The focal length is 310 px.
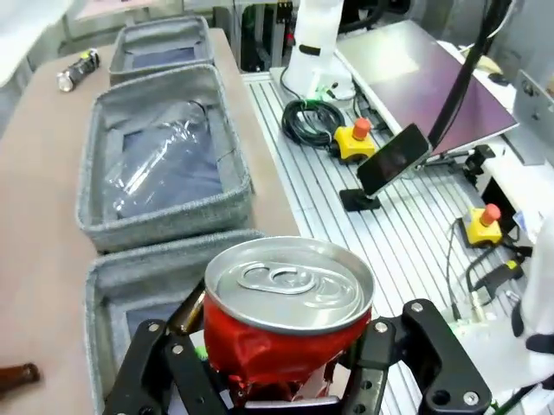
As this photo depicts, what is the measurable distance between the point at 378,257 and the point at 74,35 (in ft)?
10.22

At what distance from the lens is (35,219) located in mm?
411

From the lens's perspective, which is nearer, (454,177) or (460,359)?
(460,359)

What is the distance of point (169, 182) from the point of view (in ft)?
1.55

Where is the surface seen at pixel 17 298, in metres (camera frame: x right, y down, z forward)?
(-0.381, 0.127, 0.334)

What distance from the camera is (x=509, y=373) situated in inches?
12.25

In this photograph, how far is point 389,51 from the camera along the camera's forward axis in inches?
35.19

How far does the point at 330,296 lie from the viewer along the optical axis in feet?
0.33

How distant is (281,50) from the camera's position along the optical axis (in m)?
1.89

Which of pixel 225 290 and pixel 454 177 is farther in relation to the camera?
pixel 454 177

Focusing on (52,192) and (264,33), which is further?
(264,33)

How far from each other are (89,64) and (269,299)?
827 mm

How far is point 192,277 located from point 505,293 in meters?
0.62

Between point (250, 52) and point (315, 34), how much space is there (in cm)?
160.1

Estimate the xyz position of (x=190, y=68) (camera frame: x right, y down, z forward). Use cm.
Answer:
(-14.9, -24.8, 48.8)

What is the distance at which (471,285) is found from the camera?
55.3 centimetres

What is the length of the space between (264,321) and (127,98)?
52.9cm

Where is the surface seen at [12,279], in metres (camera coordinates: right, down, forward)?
(-0.405, 0.103, 0.348)

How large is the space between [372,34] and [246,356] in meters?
1.16

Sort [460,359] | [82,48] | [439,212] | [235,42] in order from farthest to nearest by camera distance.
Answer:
1. [82,48]
2. [235,42]
3. [439,212]
4. [460,359]

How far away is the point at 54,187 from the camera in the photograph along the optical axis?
450 millimetres

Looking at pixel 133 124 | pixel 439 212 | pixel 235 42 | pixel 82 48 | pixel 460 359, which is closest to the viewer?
pixel 460 359

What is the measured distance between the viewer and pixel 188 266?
1.154 ft
